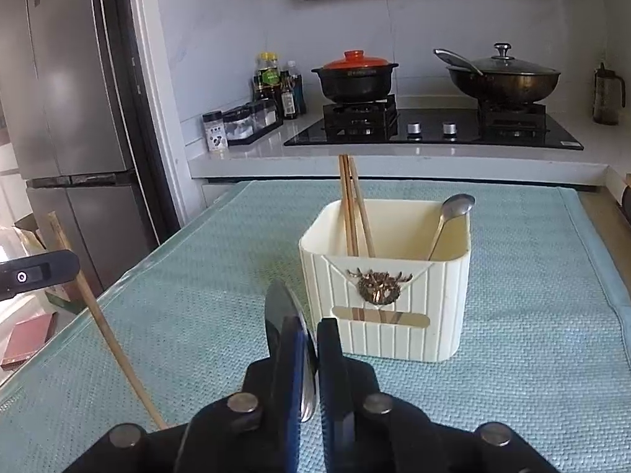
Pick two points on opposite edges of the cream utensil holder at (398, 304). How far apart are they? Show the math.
True span ≈ 15.1 cm
Edge pixels: (303, 270), (466, 285)
Apparent span = √((466 − 303)² + (285 − 270)²) = 164 px
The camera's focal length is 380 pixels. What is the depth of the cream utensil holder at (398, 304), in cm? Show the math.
Depth = focal length × true span / apparent span = 380 × 15.1 / 164 = 35.0 cm
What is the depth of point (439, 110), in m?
1.139
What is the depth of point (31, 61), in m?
0.995
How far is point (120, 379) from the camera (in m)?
0.385
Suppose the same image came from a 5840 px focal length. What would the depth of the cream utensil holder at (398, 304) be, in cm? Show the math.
Depth = focal length × true span / apparent span = 5840 × 15.1 / 164 = 537.7 cm
